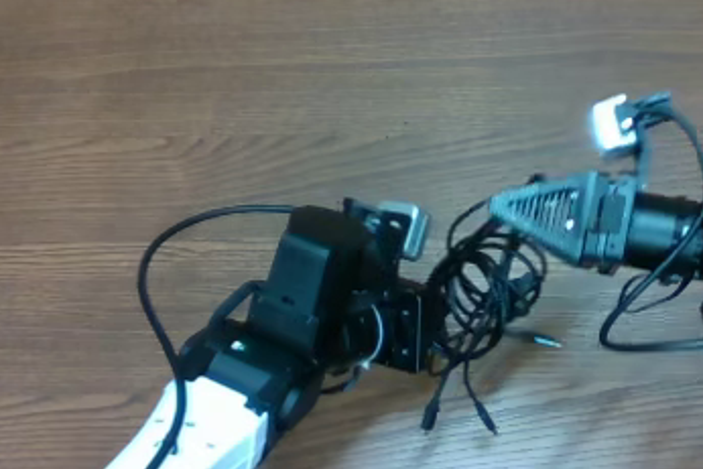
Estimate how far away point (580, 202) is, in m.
0.679
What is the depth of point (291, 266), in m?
0.613
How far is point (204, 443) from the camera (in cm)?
52.8
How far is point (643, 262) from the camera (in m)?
0.668
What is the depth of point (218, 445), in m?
0.530
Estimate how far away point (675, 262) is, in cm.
66.0
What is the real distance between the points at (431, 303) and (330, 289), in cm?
10.7
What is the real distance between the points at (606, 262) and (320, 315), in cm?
19.9
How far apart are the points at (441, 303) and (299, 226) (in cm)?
21.6
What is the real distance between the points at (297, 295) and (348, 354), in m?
0.086
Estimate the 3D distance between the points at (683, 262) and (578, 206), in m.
0.085
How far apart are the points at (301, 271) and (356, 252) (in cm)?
4.2
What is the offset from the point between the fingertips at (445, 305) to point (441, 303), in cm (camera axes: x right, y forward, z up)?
-0.4, -1.8, 0.3
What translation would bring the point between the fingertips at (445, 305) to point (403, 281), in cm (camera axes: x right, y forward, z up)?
-3.5, -7.3, 2.3
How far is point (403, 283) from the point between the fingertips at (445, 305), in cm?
9.1
